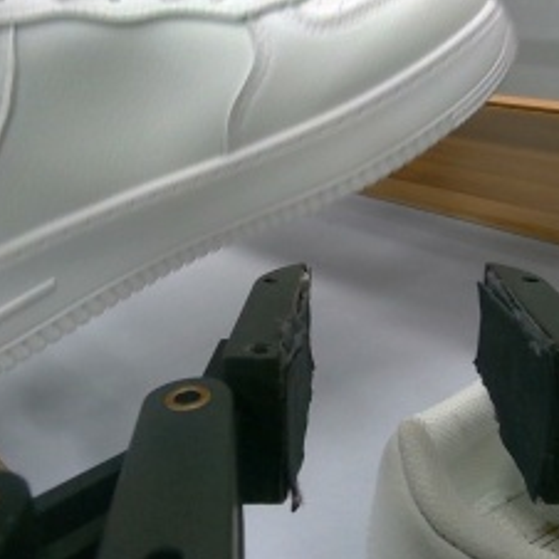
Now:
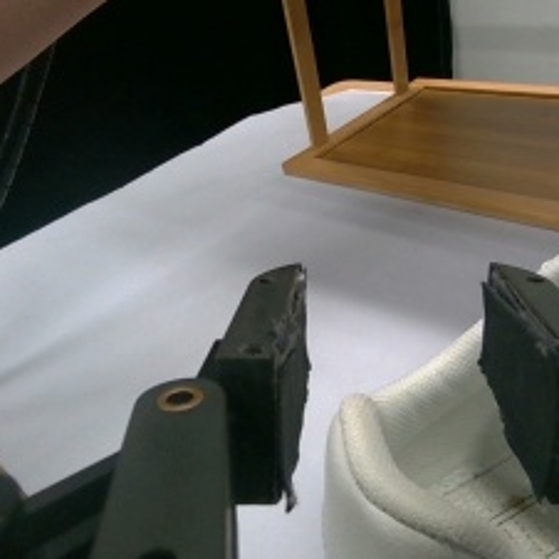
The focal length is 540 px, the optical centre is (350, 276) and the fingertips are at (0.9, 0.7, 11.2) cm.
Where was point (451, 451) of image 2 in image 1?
[484, 474]
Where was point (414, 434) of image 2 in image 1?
[456, 455]
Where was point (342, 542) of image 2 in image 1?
out of view
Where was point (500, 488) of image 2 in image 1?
[534, 513]
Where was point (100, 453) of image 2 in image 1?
[108, 453]
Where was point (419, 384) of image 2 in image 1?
[464, 407]
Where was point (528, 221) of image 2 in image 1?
[547, 238]
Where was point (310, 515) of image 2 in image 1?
[348, 526]
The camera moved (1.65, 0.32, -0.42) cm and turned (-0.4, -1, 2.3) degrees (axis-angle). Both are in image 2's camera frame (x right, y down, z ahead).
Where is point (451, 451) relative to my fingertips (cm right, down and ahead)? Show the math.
Same point in image 1: (484, 474)
Lens distortion: small
Corrected for the turn = (484, 474) rotated by (0.4, 1, -2.3) degrees = (501, 465)
Shift in x = 501 - 451 = 50 px
Pixels from centre = 501 - 350 = 151 px
Depth = (focal length * move right - pixels from centre * move ahead) / shift = (540 * 1.65 - 151 * (-0.42)) / 50 = (891 - (-63.42)) / 50 = 954.42 / 50 = 19.1 cm
Right of the camera = (x - centre x) * depth / focal length = (451 - 350) * 19.1 / 540 = 3.6 cm
Down from the camera = (y - centre y) * depth / focal length = (451 - 276) * 19.1 / 540 = 6.2 cm
Offset = (right, down, depth) - fingertips = (3.6, 6.2, 19.1) - (0.9, 0.7, 11.2) = (2.7, 5.5, 7.9) cm
Between the fingers? no
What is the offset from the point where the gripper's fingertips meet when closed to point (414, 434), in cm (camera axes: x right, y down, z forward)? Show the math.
Same point in image 1: (456, 455)
Lens distortion: small
Corrected for the turn = (456, 455) rotated by (0.4, 1, -2.3) degrees = (473, 447)
Shift in x = 473 - 414 = 59 px
Pixels from centre = 473 - 350 = 123 px
Depth = (focal length * move right - pixels from centre * move ahead) / shift = (540 * 1.65 - 123 * (-0.42)) / 59 = (891 - (-51.66)) / 59 = 942.66 / 59 = 16.0 cm
Right of the camera = (x - centre x) * depth / focal length = (414 - 350) * 16.0 / 540 = 1.9 cm
Down from the camera = (y - centre y) * depth / focal length = (434 - 276) * 16.0 / 540 = 4.7 cm
Offset = (right, down, depth) - fingertips = (1.9, 4.7, 16.0) - (0.9, 0.7, 11.2) = (1.0, 4.0, 4.8) cm
Between the fingers? no
